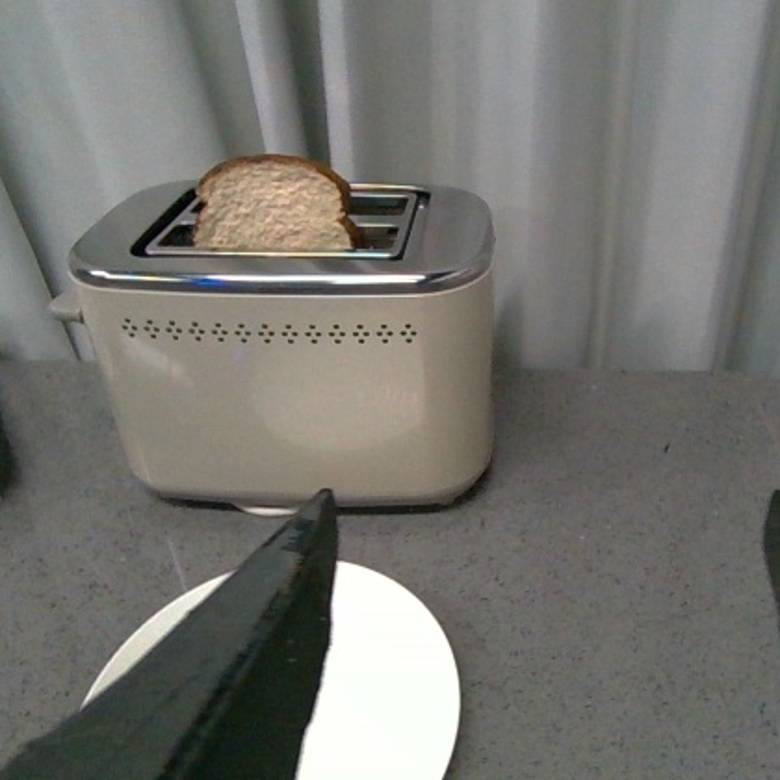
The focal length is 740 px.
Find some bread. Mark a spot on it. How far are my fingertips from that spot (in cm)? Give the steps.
Where the fingertips would meet: pixel (534, 509), depth ≈ 10.0 cm
Bread: pixel (266, 203), depth ≈ 44.2 cm
Forward = object depth − fingertip depth = 44.2 − 10.0 = 34.2 cm
Right of the fingertips ≈ -13.4 cm
Down from the fingertips ≈ -10.6 cm
Distance = √(forward² + right² + down²) = √(34.2² + (-13.4)² + (-10.6)²) = 38.2 cm
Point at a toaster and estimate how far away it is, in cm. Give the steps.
Position in the image: (272, 379)
Edges: (93, 346), (491, 346)
Span in the image = 491 − 93 = 398 px
Actual span ≈ 23.6 cm
Distance from the camera = focal length × actual span / span in the image = 740 × 23.6 / 398 = 43.9 cm
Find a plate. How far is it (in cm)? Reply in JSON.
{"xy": [387, 706], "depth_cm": 36.5}
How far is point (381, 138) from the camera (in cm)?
60.0
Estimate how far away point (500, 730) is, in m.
0.370
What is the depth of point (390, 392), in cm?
43.9
